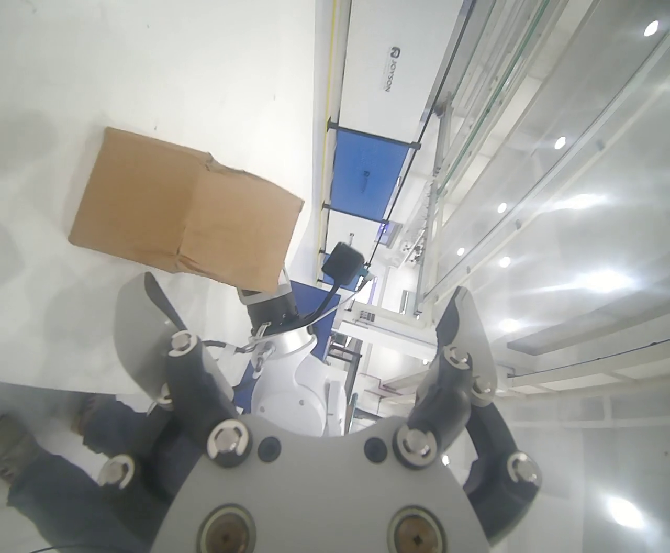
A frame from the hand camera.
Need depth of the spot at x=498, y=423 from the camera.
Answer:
0.08 meters.
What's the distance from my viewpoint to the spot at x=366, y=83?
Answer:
2.66 meters.
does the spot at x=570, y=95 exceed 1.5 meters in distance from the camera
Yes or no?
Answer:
Yes.
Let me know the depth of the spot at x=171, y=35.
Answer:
0.18 meters.
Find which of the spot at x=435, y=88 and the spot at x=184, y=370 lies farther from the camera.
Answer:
The spot at x=435, y=88.
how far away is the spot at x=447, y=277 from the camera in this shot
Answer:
6.43 meters.
